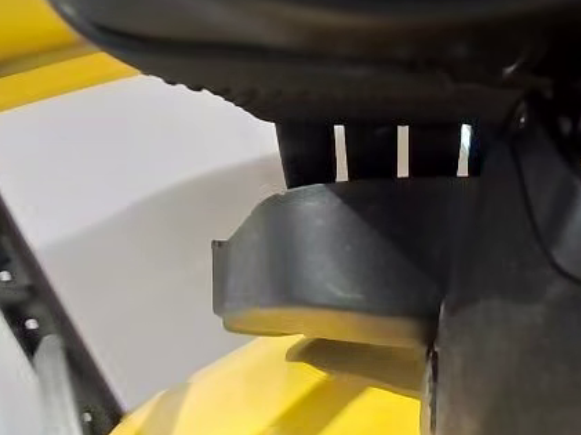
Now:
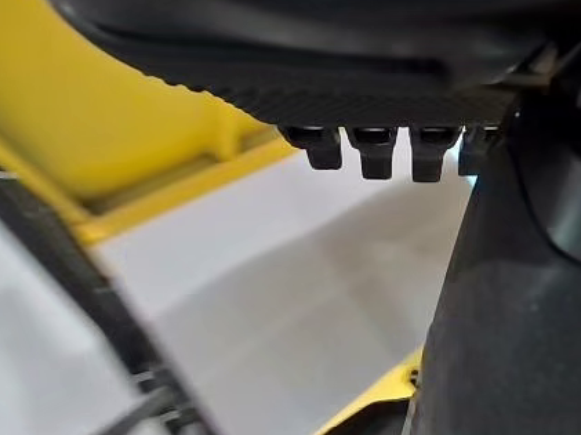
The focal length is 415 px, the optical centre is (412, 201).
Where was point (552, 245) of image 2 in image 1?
on the gripper
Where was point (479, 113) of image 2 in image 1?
on the gripper
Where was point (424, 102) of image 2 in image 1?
on the gripper
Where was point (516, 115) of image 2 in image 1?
on the gripper
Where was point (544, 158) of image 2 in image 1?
on the gripper
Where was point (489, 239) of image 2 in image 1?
on the gripper
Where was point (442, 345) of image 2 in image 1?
on the gripper
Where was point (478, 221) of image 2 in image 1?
on the gripper
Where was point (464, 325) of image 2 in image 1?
on the gripper
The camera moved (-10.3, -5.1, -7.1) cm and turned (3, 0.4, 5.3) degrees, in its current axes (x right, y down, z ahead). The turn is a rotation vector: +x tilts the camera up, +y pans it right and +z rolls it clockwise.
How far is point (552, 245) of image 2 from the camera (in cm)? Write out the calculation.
Same point in image 1: it moves with the camera, so can't triangulate
Depth ≈ 6.8 cm
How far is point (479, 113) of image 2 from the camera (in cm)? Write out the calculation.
Same point in image 1: it moves with the camera, so can't triangulate
Depth ≈ 7.7 cm
